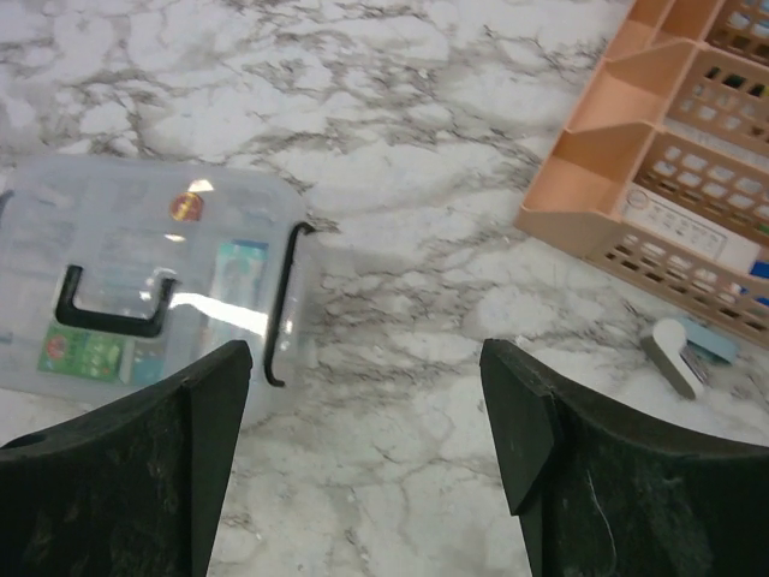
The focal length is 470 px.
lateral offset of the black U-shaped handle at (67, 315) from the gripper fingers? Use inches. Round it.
left 8 in
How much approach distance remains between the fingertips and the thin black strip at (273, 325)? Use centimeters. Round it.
roughly 9 cm
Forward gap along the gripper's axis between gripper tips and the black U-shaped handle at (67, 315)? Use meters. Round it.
roughly 0.10 m
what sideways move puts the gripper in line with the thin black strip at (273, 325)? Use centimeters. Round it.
left 6 cm
